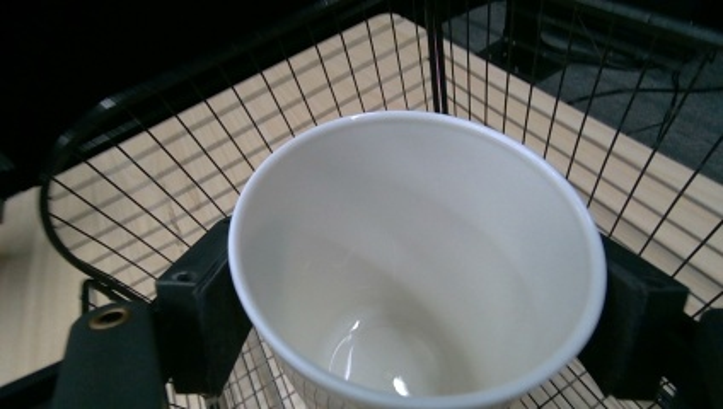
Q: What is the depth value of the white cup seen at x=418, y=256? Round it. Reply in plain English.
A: The depth is 11 centimetres.
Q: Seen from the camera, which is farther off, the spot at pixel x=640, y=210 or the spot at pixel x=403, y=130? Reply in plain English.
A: The spot at pixel x=640, y=210, it's more distant.
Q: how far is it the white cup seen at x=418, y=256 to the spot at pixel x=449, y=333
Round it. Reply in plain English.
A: Looks like 3 centimetres.
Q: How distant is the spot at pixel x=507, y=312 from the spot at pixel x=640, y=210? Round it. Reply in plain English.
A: The distance is about 20 centimetres.
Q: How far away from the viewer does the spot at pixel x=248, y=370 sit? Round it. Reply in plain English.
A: 23 centimetres from the camera.
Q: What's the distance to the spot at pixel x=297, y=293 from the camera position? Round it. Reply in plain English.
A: The camera is 9 centimetres from the spot at pixel x=297, y=293.
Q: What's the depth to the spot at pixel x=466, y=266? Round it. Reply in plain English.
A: The depth is 10 centimetres.
